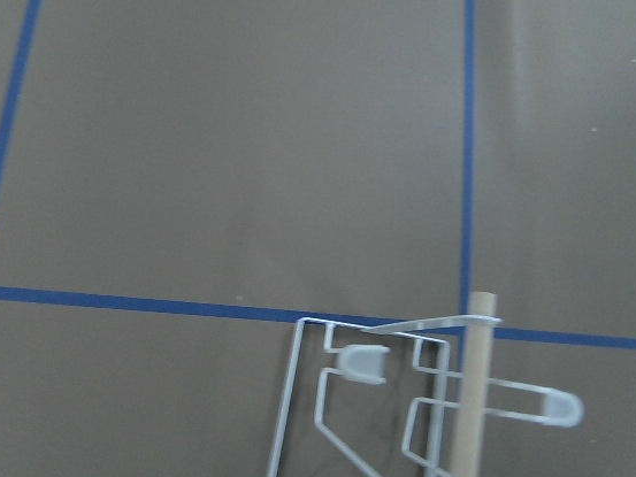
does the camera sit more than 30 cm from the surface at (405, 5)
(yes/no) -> Yes.
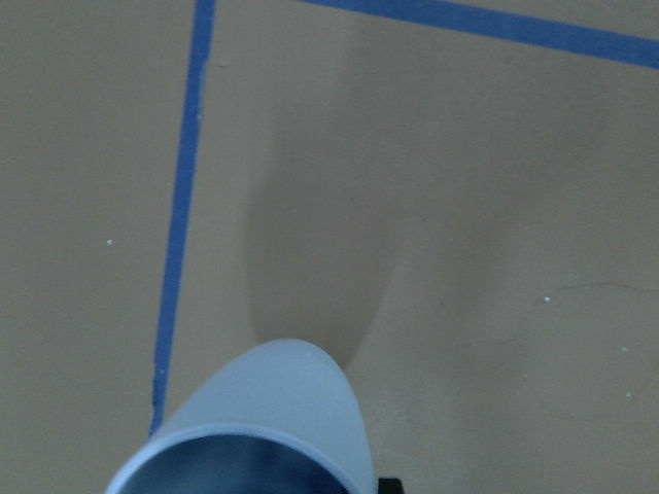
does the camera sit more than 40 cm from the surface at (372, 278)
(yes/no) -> No.
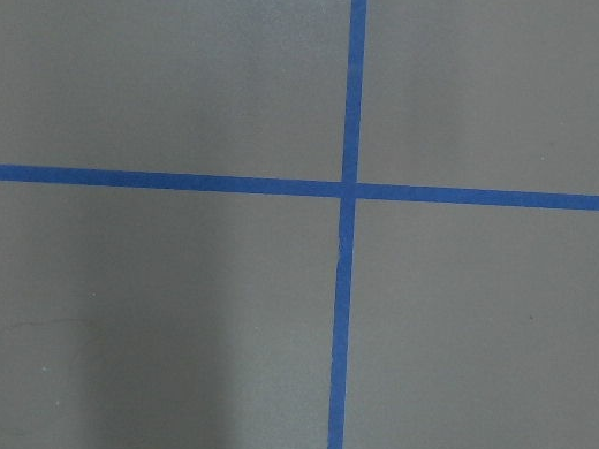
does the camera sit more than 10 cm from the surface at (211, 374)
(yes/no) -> Yes.
